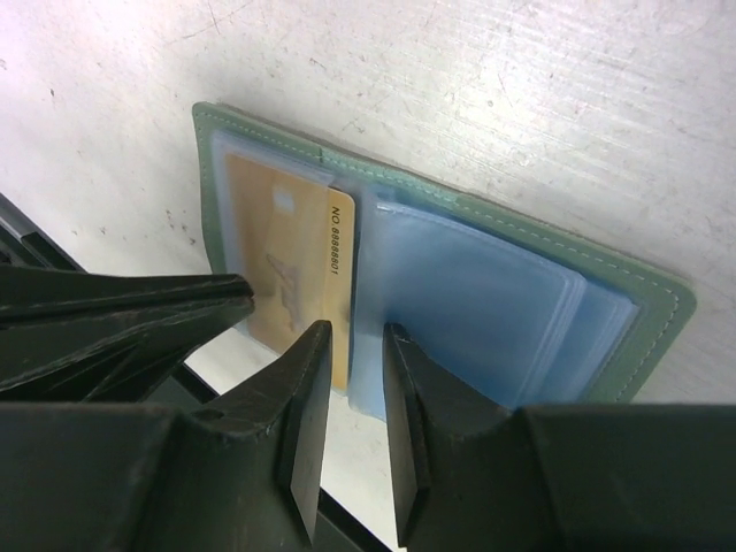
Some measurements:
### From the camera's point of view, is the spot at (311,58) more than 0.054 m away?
yes

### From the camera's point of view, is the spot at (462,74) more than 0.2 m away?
no

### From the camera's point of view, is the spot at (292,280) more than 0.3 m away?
no

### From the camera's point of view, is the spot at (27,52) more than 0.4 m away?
no

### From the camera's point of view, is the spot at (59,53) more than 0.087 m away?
yes

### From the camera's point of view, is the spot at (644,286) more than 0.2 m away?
no

